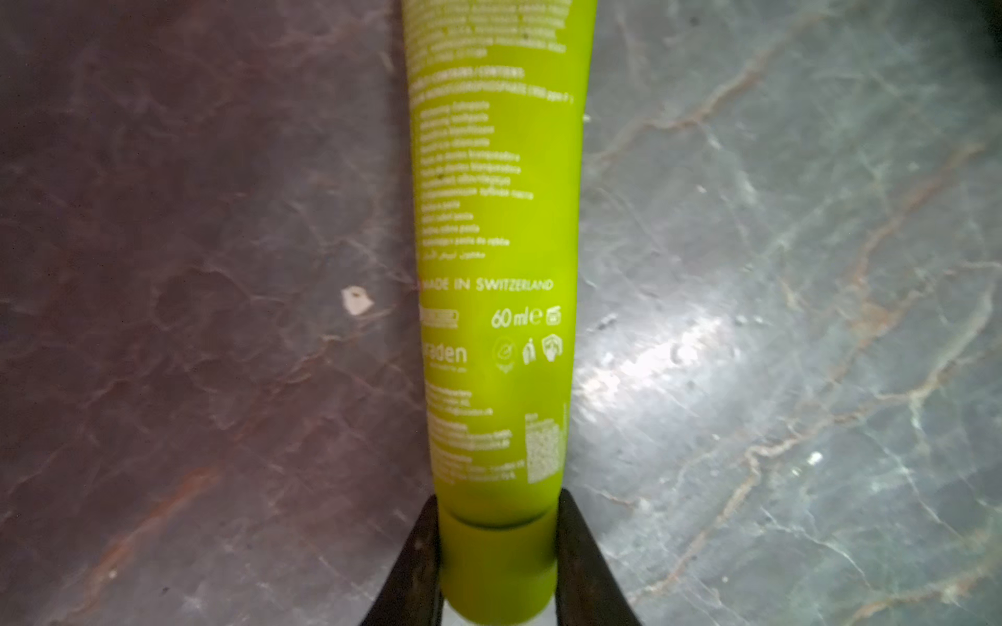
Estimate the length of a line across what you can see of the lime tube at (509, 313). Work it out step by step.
Physical size ≈ 3.5 cm
Endpoints: (419, 313), (576, 313)
Size in the image = 576 - 419 = 157 px
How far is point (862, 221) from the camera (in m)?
0.092
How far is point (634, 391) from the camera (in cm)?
9.8
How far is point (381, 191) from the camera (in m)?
0.087
